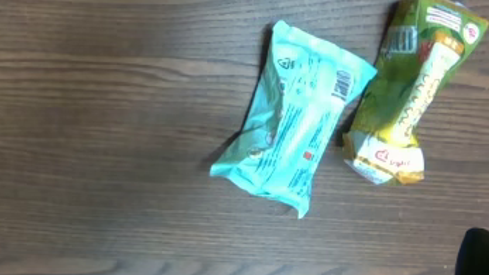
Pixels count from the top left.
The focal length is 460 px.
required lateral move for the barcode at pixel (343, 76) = right
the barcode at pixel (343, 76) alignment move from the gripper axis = right 3.8 inches; down 2.5 inches
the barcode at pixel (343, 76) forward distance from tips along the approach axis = 9.1 inches
